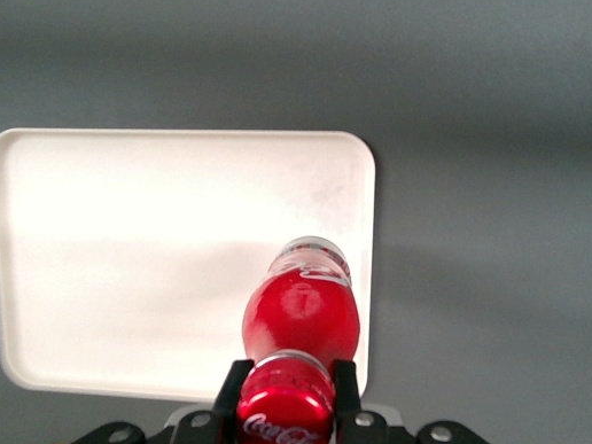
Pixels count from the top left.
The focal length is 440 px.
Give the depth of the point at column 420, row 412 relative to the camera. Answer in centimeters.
42.4 cm
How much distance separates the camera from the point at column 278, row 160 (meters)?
0.408 m
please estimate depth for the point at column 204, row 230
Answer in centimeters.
42.2 cm
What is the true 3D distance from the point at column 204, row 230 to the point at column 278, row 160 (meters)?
0.096 m
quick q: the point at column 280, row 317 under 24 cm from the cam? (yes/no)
yes
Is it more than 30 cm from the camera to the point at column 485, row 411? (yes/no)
yes
